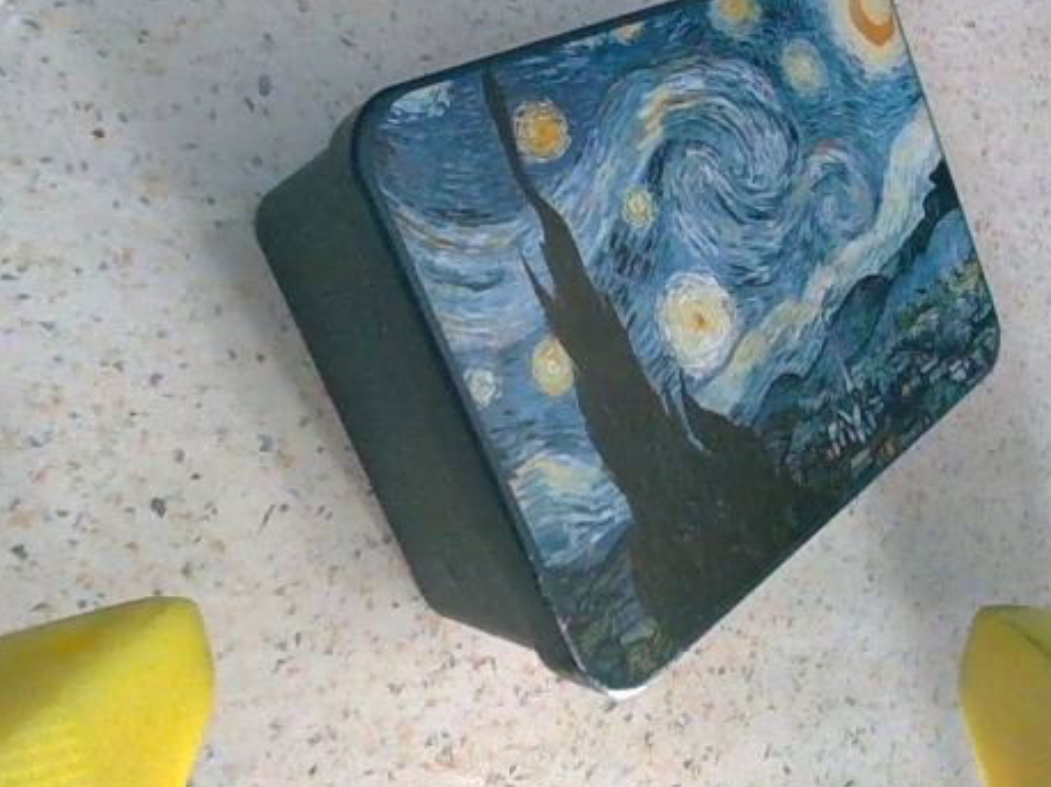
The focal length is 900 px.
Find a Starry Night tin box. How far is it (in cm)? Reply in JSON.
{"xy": [634, 285], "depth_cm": 18.9}
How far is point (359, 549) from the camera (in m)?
0.227
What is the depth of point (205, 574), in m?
0.206
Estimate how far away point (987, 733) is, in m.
0.088
